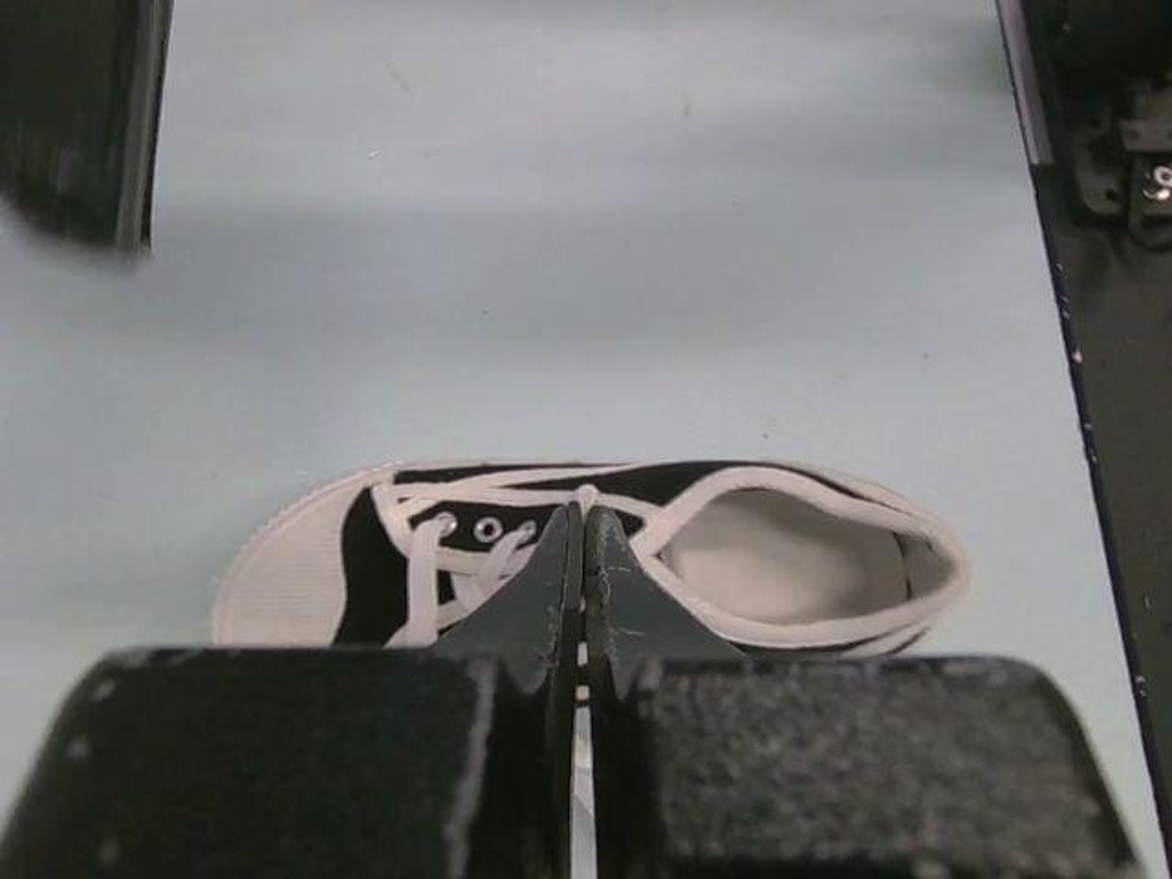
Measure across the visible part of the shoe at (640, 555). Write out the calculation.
Physical size ≈ 22.4 cm
Endpoints: (243, 548), (965, 561)
Size in pixels = √((965 − 243)² + (561 − 548)²) = 722 px
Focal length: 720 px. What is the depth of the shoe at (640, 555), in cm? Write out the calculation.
Depth = focal length × physical size / size in pixels = 720 × 22.4 / 722 = 22.3 cm
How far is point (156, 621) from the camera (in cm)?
26.7
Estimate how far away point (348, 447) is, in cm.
28.8
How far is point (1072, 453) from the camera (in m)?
0.297
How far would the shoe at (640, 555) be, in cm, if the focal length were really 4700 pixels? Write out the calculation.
Depth = focal length × physical size / size in pixels = 4700 × 22.4 / 722 = 145.8 cm
